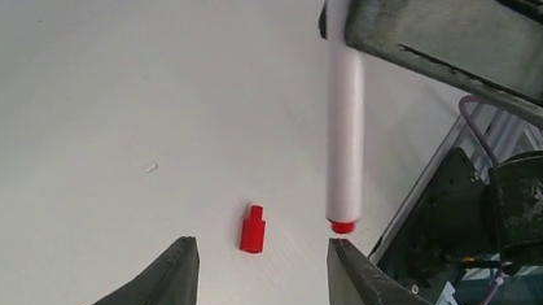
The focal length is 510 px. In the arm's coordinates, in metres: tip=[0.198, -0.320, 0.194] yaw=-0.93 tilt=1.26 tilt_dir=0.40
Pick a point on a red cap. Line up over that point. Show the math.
Red cap: at (253, 235)
Spot straight below the gripper: (77, 297)
Gap right in the picture ~ 0.116 m
Gap up in the picture ~ 0.048 m
Picture right, in the arm's axes = (cos(yaw), sin(yaw)) = (cos(-0.93), sin(-0.93)) = (0.598, -0.802)
Picture up, in the arm's axes = (-sin(yaw), cos(yaw)) = (0.802, 0.598)
Move = gap right * picture right + gap up * picture up = 0.116 * (0.598, -0.802) + 0.048 * (0.802, 0.598) = (0.108, -0.064) m
Goal = tip + move = (0.198, -0.320) + (0.108, -0.064) = (0.306, -0.384) m
Distance to move = sqrt(0.108**2 + (-0.064)**2) = 0.126 m
Already lined up (within 0.02 m)? 0.126 >= 0.02, so no
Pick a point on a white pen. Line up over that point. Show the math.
White pen: at (345, 121)
Spot straight below the gripper: (77, 297)
Gap right in the picture ~ -0.003 m
Gap up in the picture ~ 0.026 m
Picture right, in the arm's axes = (cos(yaw), sin(yaw)) = (cos(-0.93), sin(-0.93)) = (0.598, -0.802)
Picture up, in the arm's axes = (-sin(yaw), cos(yaw)) = (0.802, 0.598)
Move = gap right * picture right + gap up * picture up = -0.003 * (0.598, -0.802) + 0.026 * (0.802, 0.598) = (0.019, 0.018) m
Goal = tip + move = (0.198, -0.320) + (0.019, 0.018) = (0.217, -0.302) m
Distance to move = sqrt(0.019**2 + 0.018**2) = 0.026 m
Already lined up (within 0.02 m)? 0.026 >= 0.02, so no
